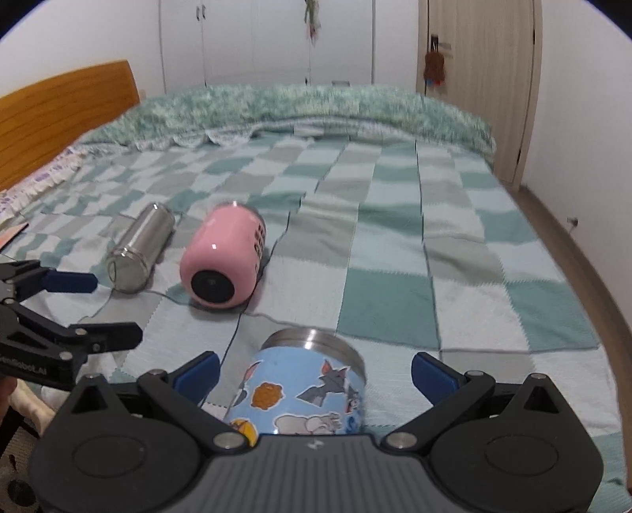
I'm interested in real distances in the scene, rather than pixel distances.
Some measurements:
From point <103, 474>, how far is point <164, 152>?
~1036 mm
Give the depth of point <525, 255> relative to the camera.
~333 mm
ok so point <103, 474> and point <331, 79>, which one is further away from the camera in this shot
point <331, 79>
Camera distance of point <113, 245>?
~393 mm
the depth at point <426, 419>?
~65 mm
What is the depth value of point <164, 152>?
~821 mm
From the camera, how far is point <516, 285>?
~294 mm
Between point <113, 245> and point <426, 419>, how far is it?
~497 mm
